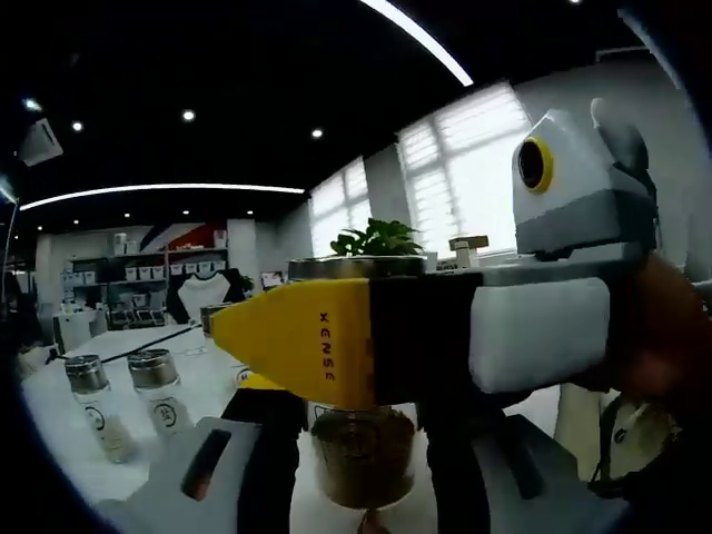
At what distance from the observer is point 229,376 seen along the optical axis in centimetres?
15.0

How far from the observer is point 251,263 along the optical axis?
4.829 m

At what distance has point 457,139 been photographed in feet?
7.184

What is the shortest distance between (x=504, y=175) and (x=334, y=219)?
2812mm

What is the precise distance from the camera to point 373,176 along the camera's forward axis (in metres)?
3.132

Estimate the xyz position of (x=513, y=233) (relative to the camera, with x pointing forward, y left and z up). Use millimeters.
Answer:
(1898, -1434, 302)

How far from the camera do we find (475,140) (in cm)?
204.0

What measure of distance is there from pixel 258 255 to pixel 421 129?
14.068 ft

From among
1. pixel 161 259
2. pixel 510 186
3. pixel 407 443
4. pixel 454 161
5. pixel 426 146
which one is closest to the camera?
pixel 407 443

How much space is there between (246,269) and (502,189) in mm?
4896

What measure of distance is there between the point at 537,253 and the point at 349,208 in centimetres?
366.2

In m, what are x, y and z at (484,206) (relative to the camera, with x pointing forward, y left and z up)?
(2.090, -1.220, 0.588)

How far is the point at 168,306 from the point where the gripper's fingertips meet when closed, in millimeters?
1283

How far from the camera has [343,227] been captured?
379.5 cm

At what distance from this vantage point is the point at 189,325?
41.3 centimetres

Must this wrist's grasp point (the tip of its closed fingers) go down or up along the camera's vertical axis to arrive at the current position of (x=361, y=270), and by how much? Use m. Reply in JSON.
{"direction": "up", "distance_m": 0.049}

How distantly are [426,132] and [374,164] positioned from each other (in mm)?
906

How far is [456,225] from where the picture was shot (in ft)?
7.715

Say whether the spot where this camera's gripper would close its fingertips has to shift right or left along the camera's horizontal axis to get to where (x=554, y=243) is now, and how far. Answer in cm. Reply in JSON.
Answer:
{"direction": "right", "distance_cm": 8.6}

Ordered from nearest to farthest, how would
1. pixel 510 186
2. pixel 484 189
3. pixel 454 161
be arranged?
pixel 510 186 < pixel 484 189 < pixel 454 161

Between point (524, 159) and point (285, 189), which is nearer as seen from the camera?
point (524, 159)

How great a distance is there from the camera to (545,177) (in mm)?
74

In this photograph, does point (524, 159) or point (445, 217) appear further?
point (445, 217)

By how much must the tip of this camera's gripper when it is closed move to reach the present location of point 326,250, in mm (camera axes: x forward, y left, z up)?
(4064, 665, 299)

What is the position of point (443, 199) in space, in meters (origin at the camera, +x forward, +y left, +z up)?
(2.437, -0.889, 0.724)

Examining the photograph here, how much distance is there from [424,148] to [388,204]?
0.863m

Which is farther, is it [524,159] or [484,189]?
[484,189]
